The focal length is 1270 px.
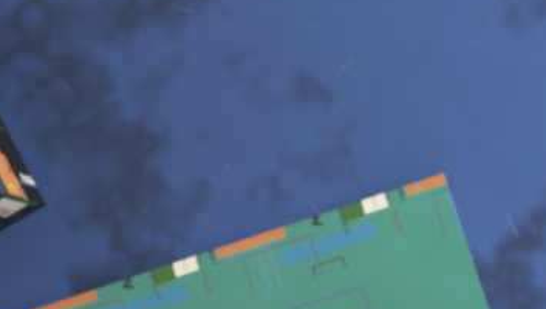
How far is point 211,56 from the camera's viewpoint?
1.446 feet

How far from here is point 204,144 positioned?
0.44 metres

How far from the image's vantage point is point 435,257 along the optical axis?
1.337 ft

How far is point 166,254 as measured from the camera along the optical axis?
17.08 inches

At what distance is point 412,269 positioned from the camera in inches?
16.08

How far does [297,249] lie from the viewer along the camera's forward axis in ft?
1.36

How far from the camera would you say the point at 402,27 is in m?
0.43

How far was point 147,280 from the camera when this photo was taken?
0.42 meters

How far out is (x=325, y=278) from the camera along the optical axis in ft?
1.35
